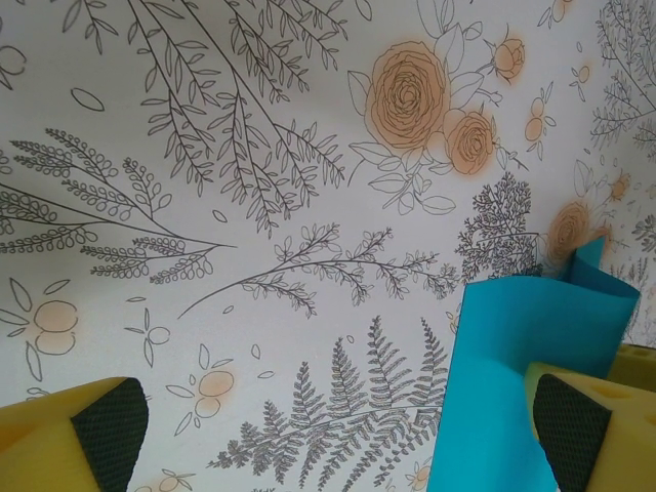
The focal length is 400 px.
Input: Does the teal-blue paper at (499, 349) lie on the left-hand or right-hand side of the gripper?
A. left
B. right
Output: B
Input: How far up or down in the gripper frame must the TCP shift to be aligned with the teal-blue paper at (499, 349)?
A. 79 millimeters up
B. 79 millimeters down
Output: B
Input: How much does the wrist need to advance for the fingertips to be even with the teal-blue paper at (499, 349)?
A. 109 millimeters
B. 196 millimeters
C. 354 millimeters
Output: A
